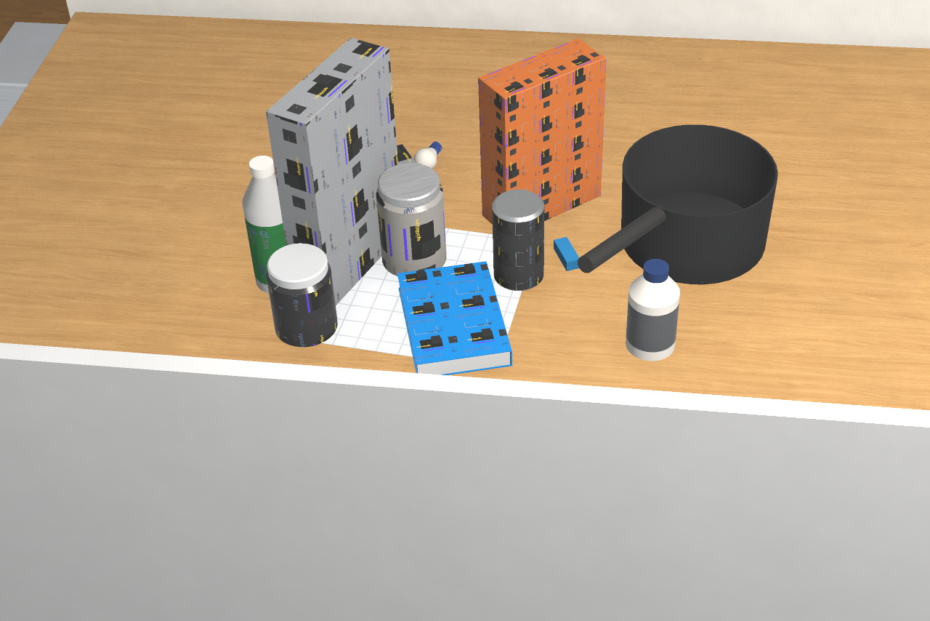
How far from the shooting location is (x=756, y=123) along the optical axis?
2.112 meters

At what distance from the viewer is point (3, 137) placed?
214.9cm

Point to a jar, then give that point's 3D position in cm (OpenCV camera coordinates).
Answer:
(301,295), at (-19.8, -1.8, 171.9)

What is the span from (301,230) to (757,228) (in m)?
0.581

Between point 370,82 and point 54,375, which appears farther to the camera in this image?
point 370,82

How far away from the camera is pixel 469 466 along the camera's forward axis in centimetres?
130.6

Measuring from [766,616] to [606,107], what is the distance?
0.978 metres

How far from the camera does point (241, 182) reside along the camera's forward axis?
6.712ft

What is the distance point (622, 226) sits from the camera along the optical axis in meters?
1.899

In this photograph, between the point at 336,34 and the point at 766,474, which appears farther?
the point at 336,34

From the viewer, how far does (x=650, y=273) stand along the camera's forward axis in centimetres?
167.7

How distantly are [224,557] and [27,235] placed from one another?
725 millimetres

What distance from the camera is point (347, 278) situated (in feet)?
6.052

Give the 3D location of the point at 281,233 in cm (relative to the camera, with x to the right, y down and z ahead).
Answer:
(-23.3, -9.7, 179.9)

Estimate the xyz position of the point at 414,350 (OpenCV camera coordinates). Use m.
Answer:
(-0.062, 0.048, 1.737)

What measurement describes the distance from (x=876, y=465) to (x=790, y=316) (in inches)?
22.89

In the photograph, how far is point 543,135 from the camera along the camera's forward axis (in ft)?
6.091

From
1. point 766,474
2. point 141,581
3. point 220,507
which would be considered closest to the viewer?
point 766,474

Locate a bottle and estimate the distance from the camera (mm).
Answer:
[652,313], 1694 mm
